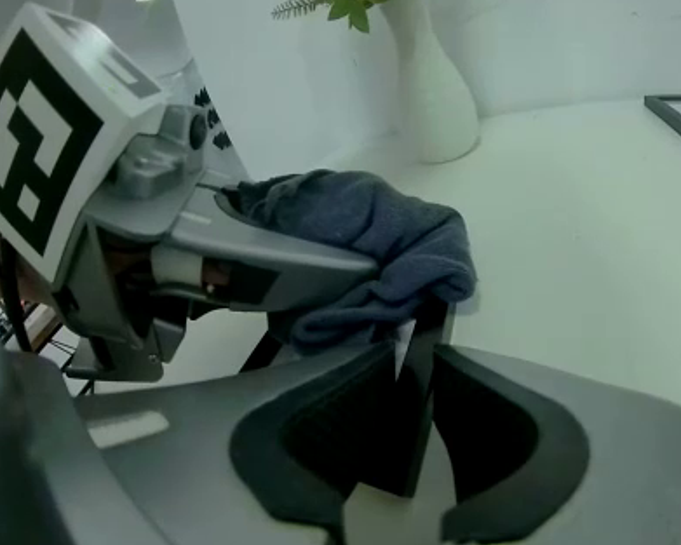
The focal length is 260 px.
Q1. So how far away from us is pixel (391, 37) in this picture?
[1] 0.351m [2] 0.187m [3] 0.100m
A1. 1

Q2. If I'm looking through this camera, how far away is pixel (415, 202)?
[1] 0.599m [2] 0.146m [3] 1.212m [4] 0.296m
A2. 2

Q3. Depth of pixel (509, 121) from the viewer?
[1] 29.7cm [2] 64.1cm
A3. 1

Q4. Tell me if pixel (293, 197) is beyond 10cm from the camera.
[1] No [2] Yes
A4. 2

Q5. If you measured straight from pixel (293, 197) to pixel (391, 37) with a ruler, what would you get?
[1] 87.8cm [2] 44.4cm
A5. 2

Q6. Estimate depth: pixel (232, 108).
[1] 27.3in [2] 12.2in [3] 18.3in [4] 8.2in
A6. 1

